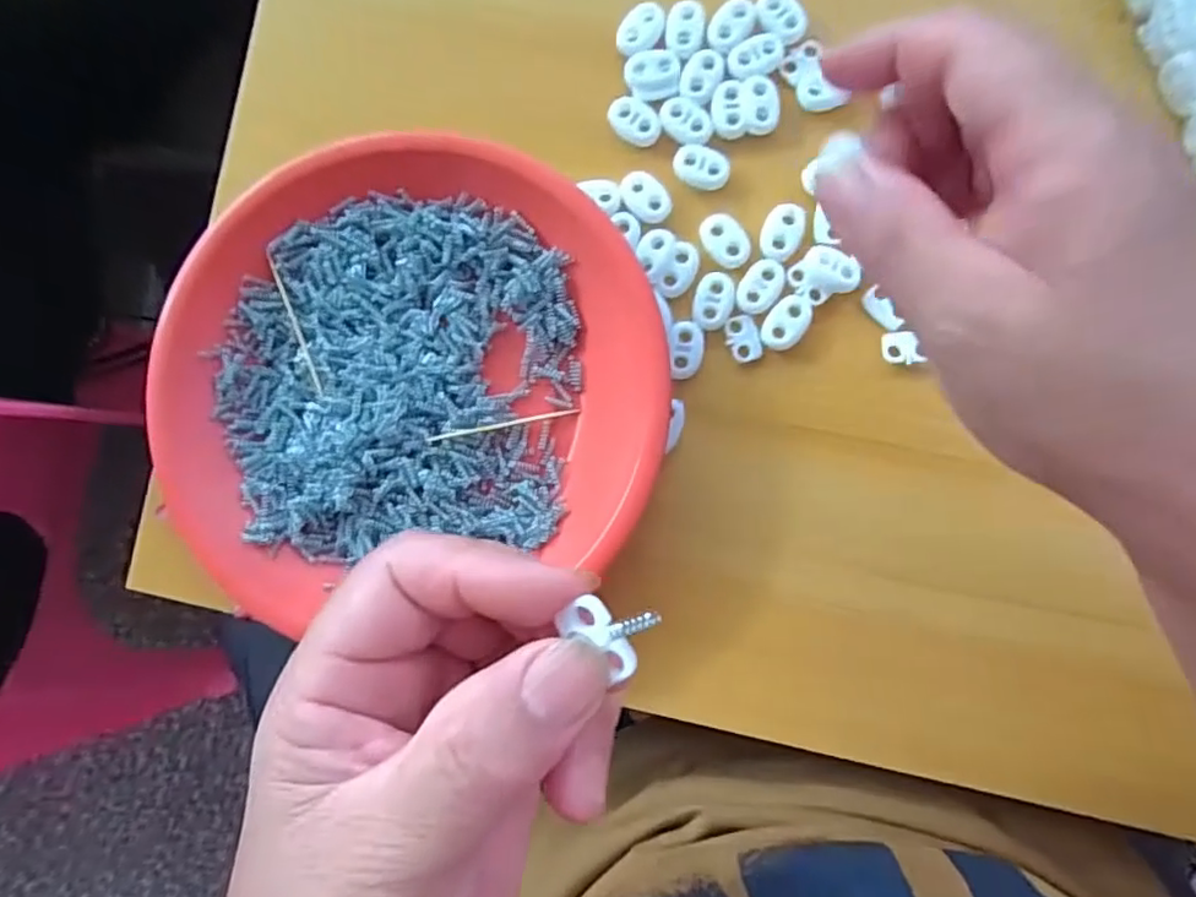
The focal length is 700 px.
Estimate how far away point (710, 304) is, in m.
0.272
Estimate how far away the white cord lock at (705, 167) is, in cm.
27.7
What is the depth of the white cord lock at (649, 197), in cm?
27.9
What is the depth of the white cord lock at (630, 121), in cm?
28.2
